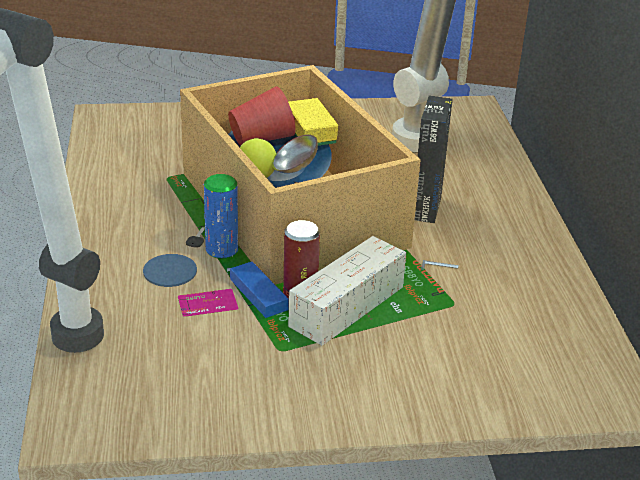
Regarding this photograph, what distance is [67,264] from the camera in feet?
4.830

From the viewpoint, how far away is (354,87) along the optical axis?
326.0 cm

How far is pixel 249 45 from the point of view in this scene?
4466 mm

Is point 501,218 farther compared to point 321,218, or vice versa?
point 501,218

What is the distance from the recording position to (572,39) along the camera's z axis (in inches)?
76.92

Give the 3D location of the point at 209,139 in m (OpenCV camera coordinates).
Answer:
(-0.185, -0.168, 1.801)

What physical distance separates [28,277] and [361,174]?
1.782 meters

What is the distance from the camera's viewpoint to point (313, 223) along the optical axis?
5.273 feet

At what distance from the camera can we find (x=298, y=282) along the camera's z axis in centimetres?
161.7

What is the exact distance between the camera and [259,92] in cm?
194.5

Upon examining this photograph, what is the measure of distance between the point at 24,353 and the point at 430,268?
4.982 ft

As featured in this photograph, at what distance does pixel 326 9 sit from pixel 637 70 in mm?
2761

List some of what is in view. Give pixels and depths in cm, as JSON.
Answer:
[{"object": "bowl", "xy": [295, 154], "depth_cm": 180.8}, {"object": "coaster", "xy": [170, 270], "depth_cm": 171.8}]

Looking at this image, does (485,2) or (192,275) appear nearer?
(192,275)

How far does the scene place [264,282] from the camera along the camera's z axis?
1.666 m

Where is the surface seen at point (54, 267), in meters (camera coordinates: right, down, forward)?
(-0.365, 0.038, 1.480)

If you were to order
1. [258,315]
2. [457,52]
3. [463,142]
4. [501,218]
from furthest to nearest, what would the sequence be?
[457,52] → [463,142] → [501,218] → [258,315]

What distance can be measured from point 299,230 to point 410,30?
5.890ft
